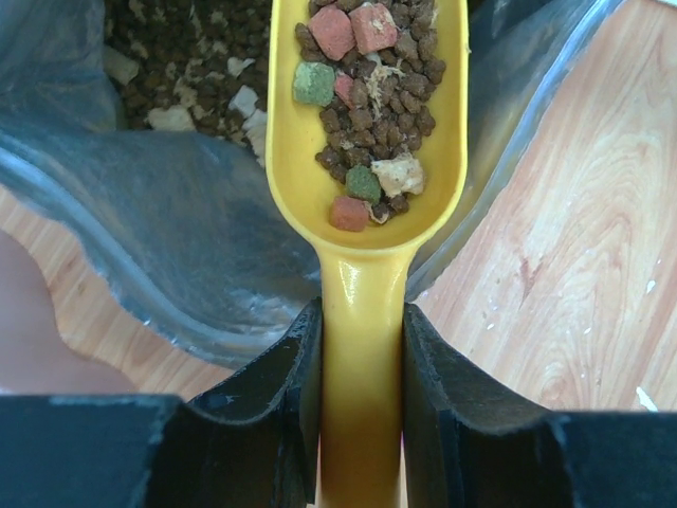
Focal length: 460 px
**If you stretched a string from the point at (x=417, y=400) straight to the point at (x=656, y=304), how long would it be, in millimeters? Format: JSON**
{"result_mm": 225}

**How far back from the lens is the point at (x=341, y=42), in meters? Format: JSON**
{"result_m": 0.144}

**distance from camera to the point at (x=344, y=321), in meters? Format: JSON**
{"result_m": 0.121}

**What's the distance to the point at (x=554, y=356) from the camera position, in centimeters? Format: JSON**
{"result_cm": 24.4}

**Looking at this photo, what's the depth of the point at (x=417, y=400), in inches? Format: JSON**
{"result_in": 3.6}

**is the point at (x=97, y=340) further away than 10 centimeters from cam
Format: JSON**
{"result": true}

